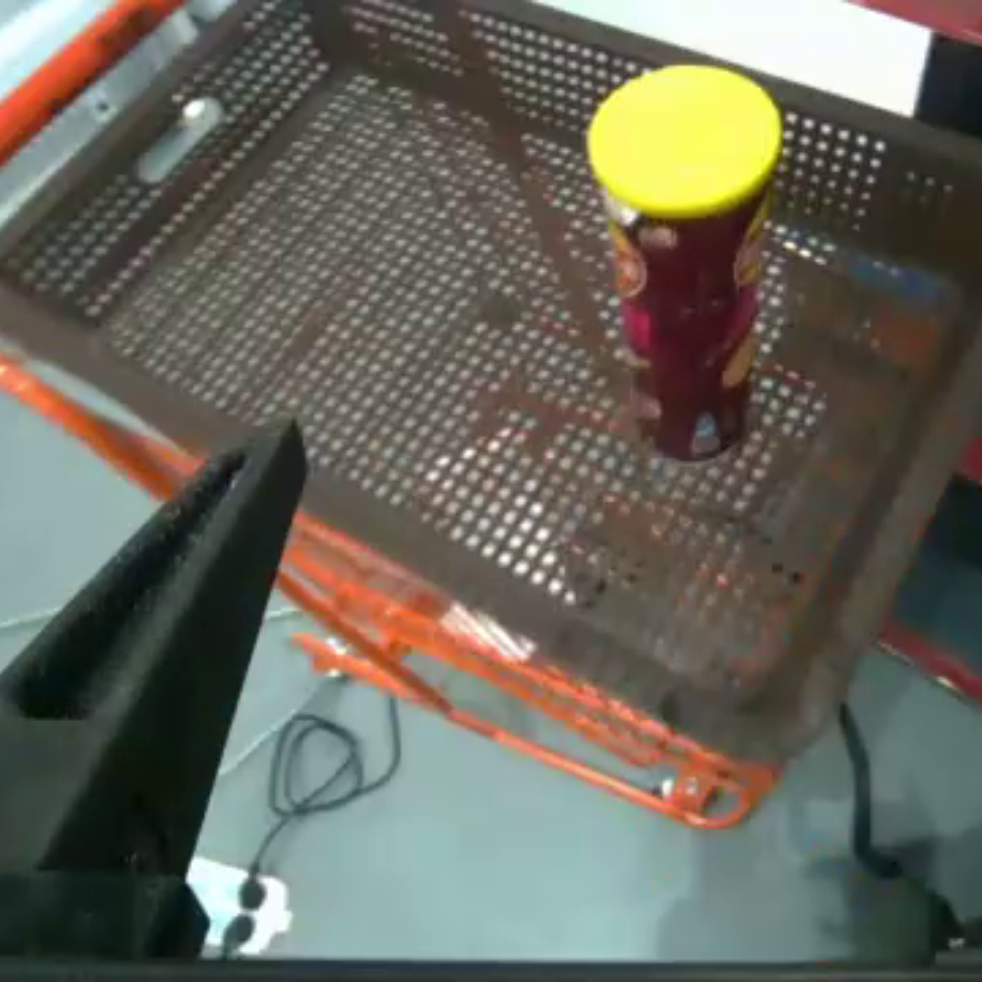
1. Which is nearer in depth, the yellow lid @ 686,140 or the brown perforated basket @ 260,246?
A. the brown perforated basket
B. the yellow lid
B
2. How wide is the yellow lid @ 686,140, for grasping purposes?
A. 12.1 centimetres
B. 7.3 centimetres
B
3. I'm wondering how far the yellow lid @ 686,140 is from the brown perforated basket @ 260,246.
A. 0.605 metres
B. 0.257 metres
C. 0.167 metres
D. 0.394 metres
D
